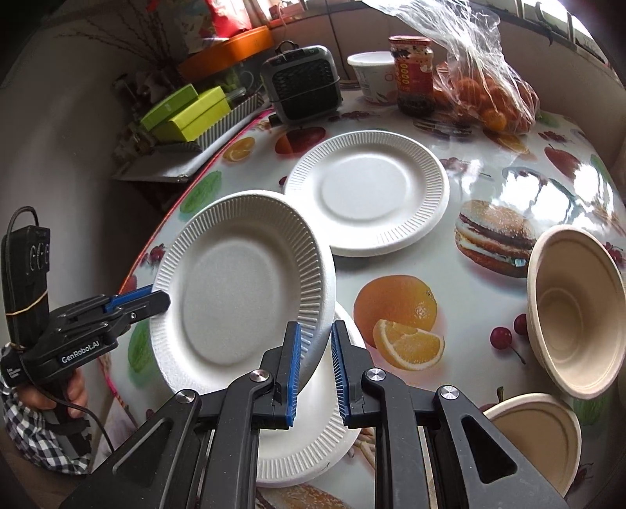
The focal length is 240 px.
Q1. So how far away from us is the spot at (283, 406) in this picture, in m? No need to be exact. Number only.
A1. 0.07

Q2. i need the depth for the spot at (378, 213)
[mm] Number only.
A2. 223

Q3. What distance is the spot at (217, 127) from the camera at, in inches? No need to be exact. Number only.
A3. 18

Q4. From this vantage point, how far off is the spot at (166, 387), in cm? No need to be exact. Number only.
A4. 19

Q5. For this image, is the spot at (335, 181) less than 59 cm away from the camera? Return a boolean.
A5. true

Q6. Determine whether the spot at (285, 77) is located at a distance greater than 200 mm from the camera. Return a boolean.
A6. true

